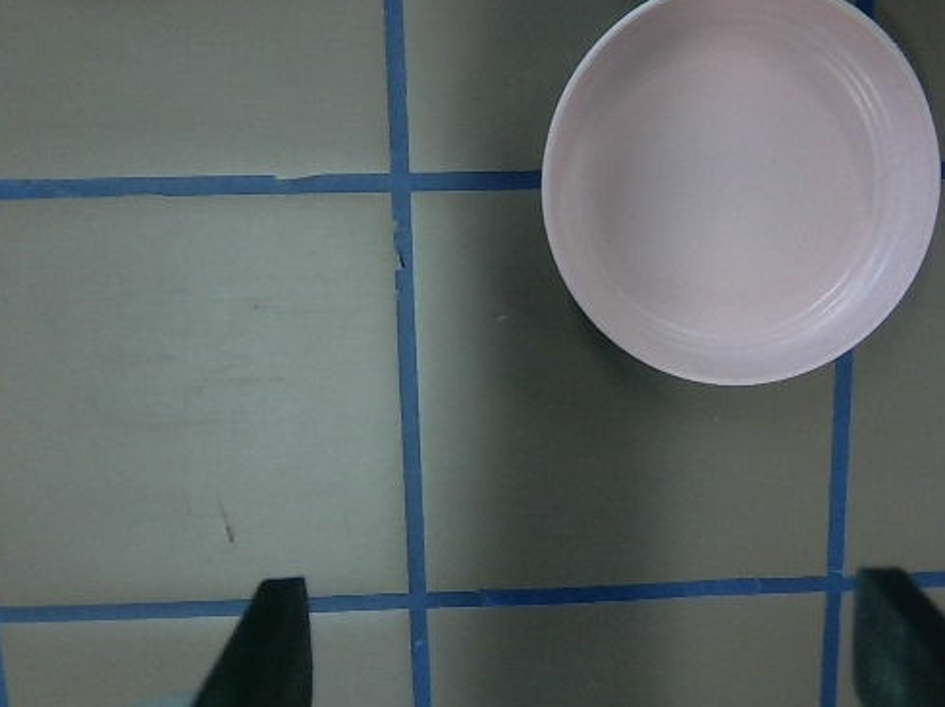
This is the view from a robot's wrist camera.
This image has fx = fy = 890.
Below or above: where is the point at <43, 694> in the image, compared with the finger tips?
Below.
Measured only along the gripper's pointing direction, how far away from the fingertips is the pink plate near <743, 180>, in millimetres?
Approximately 319 mm.
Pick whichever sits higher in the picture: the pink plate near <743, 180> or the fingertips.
The pink plate near <743, 180>.
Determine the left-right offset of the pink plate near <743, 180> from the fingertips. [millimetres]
Right: 109 mm.
